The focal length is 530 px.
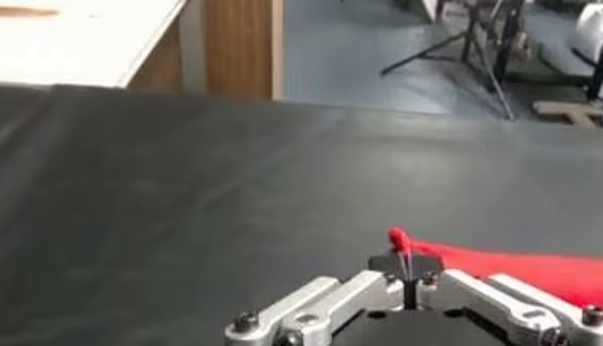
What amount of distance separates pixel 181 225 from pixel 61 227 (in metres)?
0.07

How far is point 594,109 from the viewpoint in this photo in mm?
2140

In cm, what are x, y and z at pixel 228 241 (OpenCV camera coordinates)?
(-4.2, 4.1, 33.2)

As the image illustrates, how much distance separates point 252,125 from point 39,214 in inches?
6.40

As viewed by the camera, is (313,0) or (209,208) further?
(313,0)

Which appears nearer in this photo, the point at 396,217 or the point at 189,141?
the point at 396,217

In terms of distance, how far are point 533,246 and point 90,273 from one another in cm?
26.9

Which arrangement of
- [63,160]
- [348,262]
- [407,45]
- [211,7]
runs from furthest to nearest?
1. [407,45]
2. [211,7]
3. [63,160]
4. [348,262]

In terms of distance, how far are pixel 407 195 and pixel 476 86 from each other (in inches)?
82.93

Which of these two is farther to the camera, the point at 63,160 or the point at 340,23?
the point at 340,23

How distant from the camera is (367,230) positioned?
343 millimetres

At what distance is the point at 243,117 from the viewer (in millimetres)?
445

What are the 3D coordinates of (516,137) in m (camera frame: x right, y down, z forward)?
(0.190, -0.031, 0.442)

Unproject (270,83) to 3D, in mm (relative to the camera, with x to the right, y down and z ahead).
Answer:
(-51, -156, 925)

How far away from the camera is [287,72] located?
2352mm

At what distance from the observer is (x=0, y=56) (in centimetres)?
52.2

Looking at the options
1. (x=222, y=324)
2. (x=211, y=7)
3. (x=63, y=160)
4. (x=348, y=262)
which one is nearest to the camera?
(x=222, y=324)

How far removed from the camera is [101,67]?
0.53 metres

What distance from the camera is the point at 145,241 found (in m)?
0.33

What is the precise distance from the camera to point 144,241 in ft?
1.08

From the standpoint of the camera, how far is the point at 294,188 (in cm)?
37.4

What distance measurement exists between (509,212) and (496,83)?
1987mm

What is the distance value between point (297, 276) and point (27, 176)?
194 mm
